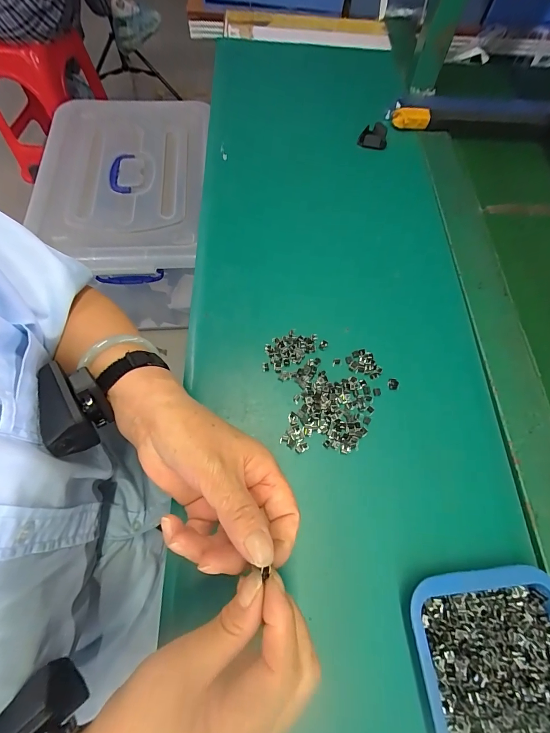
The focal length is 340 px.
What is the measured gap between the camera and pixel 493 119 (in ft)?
1.62

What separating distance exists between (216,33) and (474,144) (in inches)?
19.71

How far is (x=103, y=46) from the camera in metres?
1.49

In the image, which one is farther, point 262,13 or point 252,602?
point 262,13

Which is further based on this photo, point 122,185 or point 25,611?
point 122,185

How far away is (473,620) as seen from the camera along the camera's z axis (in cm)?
24.1

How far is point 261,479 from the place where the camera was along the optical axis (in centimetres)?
21.6

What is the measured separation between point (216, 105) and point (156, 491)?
73.5 cm

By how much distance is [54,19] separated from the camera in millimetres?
1024

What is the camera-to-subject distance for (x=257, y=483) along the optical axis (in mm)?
216

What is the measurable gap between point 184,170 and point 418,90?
0.67 m

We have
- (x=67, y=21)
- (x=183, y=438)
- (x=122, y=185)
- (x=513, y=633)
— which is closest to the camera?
(x=183, y=438)

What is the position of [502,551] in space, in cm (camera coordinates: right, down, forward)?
(19.5, 15.9, 29.1)

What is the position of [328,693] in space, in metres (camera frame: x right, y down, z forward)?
(0.042, 0.256, 0.265)

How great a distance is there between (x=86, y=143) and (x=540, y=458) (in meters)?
1.28

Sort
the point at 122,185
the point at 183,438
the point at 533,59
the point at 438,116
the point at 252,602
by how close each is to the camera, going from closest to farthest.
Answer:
the point at 252,602
the point at 183,438
the point at 438,116
the point at 533,59
the point at 122,185

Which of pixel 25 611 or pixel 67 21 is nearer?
pixel 25 611

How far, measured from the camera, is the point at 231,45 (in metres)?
0.58

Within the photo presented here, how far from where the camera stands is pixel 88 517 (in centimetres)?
27.9

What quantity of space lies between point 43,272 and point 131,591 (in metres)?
0.33

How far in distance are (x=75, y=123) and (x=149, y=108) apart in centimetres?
23.1

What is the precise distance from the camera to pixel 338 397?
0.32 meters

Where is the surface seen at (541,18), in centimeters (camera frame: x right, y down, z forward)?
(50.9, -66.4, 64.7)
